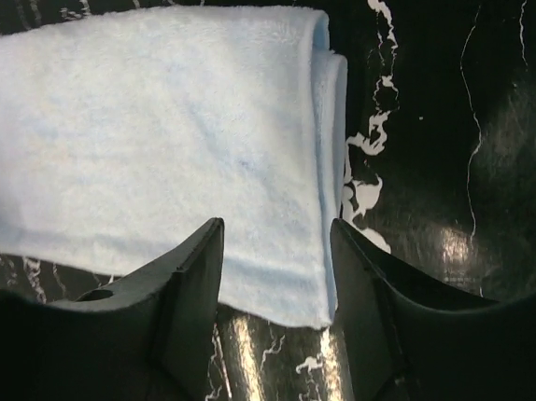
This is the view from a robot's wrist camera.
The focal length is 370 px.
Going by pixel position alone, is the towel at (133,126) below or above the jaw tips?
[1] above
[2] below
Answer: 1
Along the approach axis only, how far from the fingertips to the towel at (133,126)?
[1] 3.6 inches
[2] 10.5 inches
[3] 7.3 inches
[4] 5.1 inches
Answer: 1
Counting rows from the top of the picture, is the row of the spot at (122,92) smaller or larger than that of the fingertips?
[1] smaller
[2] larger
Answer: 1
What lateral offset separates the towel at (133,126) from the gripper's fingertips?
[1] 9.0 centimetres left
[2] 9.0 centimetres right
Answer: 1
